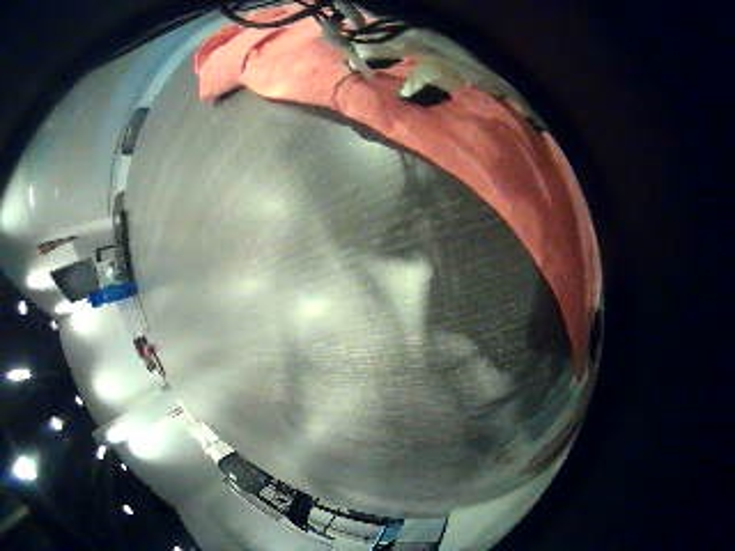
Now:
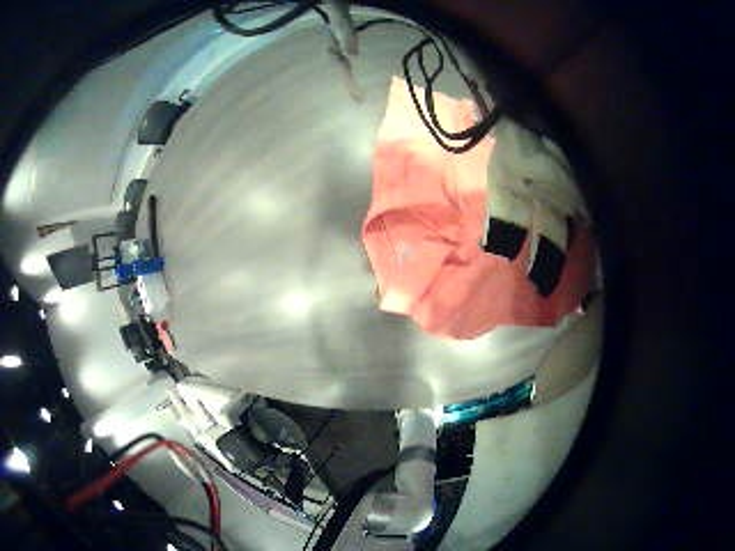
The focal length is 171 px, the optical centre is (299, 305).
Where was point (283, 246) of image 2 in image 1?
[197, 287]
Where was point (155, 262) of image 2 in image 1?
[128, 284]
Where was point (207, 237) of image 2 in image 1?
[148, 263]
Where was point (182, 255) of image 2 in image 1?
[141, 282]
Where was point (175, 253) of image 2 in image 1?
[139, 277]
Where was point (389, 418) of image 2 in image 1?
hidden
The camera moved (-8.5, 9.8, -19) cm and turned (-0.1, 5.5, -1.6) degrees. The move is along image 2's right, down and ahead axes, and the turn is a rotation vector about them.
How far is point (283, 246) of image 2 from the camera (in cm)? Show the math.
In image 1: (197, 287)
Lens distortion: too large to triangulate
Estimated depth ≈ 33.7 cm
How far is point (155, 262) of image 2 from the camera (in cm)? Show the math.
In image 1: (128, 284)
Lens distortion: too large to triangulate
Estimated depth ≈ 62.3 cm
